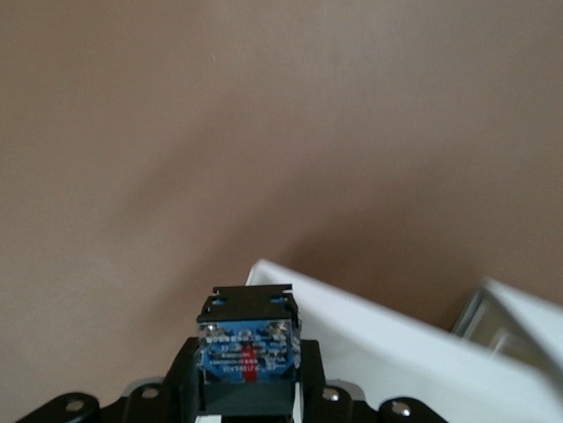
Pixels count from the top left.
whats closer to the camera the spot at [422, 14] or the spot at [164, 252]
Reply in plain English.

Should be the spot at [422, 14].

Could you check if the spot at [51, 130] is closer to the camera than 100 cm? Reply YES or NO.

YES.

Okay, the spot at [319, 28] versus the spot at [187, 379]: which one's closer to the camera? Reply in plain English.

The spot at [187, 379], I think.

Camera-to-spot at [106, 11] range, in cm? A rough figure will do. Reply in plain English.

I'd say 38 cm.

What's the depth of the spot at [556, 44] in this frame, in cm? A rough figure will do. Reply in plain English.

Its depth is about 33 cm.

